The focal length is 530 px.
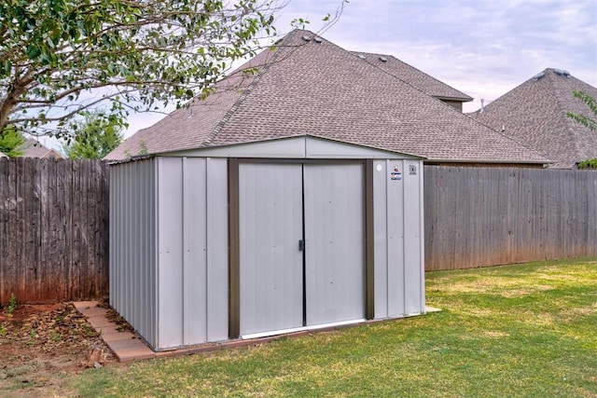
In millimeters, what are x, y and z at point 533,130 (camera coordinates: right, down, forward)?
(9201, -2707, 20688)

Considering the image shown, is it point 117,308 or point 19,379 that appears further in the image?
point 117,308

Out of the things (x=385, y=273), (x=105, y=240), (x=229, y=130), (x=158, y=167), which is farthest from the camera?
(x=229, y=130)

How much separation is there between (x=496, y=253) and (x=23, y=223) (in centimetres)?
863

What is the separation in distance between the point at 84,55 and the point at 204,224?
2.37 meters

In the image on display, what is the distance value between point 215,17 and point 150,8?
2.60 ft

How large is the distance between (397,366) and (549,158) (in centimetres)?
1634

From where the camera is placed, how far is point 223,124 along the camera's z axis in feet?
42.2

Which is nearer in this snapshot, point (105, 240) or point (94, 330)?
point (94, 330)

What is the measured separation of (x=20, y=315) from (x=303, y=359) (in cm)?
393

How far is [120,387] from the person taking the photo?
13.8 ft

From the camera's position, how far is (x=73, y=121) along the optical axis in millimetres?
6969

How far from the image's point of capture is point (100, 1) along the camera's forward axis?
498 centimetres

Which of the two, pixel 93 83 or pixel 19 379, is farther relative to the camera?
pixel 93 83

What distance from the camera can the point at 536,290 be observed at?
26.6 ft

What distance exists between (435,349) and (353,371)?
41.8 inches

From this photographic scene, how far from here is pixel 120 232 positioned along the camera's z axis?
666 centimetres

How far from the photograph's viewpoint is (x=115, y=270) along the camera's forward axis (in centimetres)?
694

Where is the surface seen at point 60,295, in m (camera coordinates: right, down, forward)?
(-3.27, 1.33, 7.23)

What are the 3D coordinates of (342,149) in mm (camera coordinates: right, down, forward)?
(508, -566, 6043)

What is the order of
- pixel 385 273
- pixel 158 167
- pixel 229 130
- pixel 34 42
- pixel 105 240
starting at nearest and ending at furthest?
pixel 34 42 → pixel 158 167 → pixel 385 273 → pixel 105 240 → pixel 229 130

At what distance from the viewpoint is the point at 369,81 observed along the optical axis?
16.8 meters

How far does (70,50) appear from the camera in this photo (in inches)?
243
